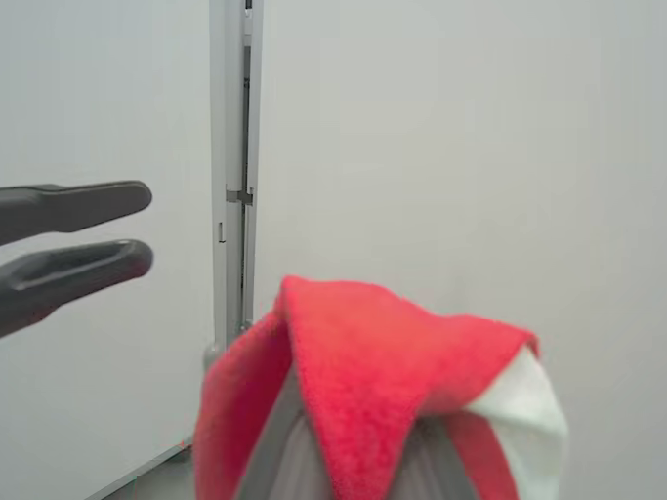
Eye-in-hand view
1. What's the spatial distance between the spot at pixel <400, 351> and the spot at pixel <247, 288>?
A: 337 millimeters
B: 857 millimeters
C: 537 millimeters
B: 857 millimeters
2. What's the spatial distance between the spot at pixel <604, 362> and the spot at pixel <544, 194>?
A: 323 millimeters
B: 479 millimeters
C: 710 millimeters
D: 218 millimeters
D: 218 millimeters
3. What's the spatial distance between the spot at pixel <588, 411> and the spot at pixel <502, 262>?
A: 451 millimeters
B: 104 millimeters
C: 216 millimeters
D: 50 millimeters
C: 216 millimeters
